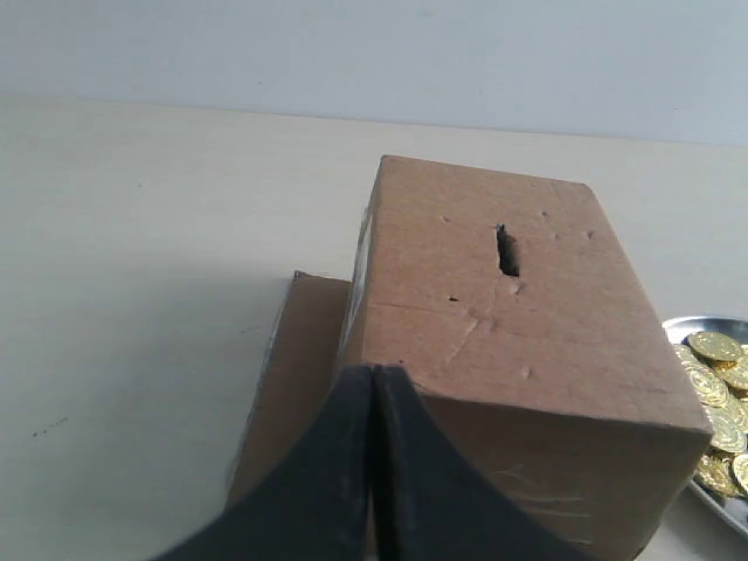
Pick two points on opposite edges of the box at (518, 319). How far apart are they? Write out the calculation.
Physical size ≈ 19.3 cm
Edge pixels: (370, 202), (697, 461)
Size in pixels = √((697 - 370)² + (461 - 202)²) = 417 px
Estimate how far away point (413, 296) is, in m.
0.253
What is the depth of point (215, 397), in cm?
33.0
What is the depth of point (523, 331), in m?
0.243
